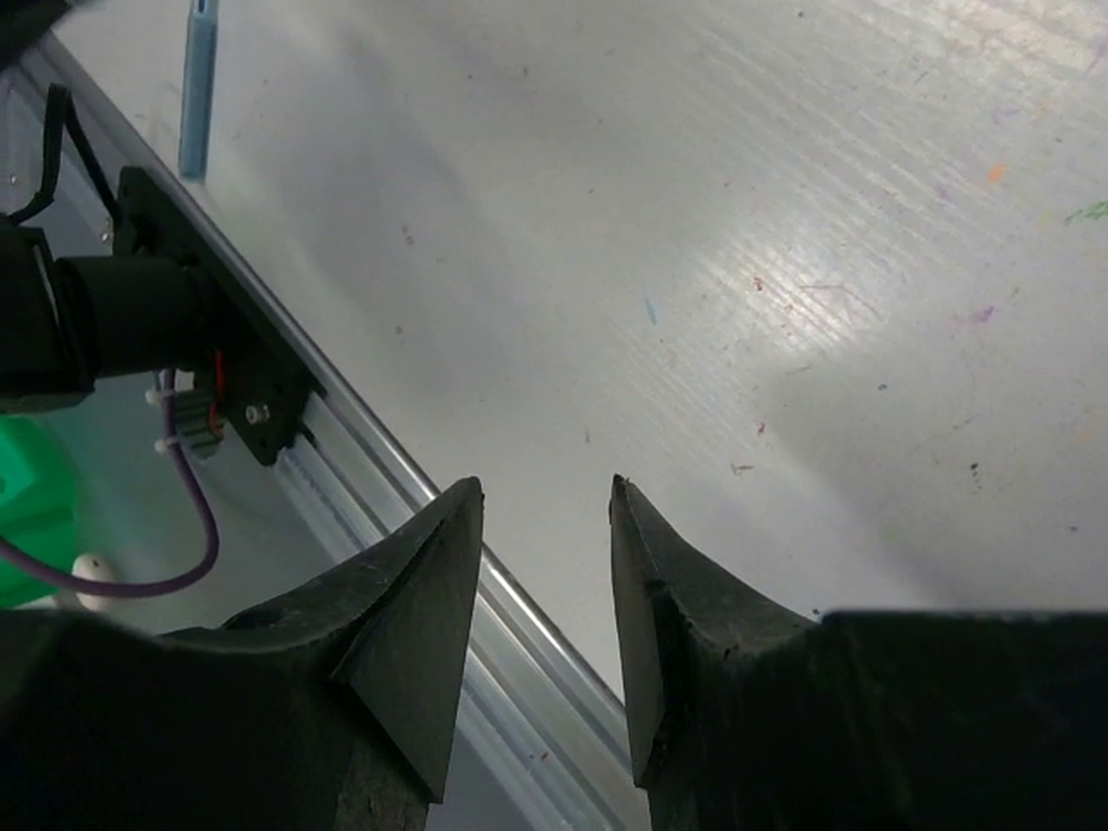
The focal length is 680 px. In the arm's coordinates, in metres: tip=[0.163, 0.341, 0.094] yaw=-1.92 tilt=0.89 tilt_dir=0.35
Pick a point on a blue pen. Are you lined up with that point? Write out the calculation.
Blue pen: at (198, 87)
Where the gripper would land if lowered straight down: (718, 424)
Error right in the picture ~ -0.298 m
Error up in the picture ~ 0.137 m
Picture right, in the arm's axes = (cos(yaw), sin(yaw)) = (cos(-1.92), sin(-1.92)) = (-0.342, -0.940)
Picture up, in the arm's axes = (-sin(yaw), cos(yaw)) = (0.940, -0.342)
Move = error right * picture right + error up * picture up = -0.298 * (-0.342, -0.940) + 0.137 * (0.940, -0.342) = (0.231, 0.233) m
Goal = tip + move = (0.163, 0.341) + (0.231, 0.233) = (0.394, 0.574) m
Length of the move = sqrt(0.231**2 + 0.233**2) = 0.328 m
Lined up (within 0.02 m)? 0.328 >= 0.02, so no
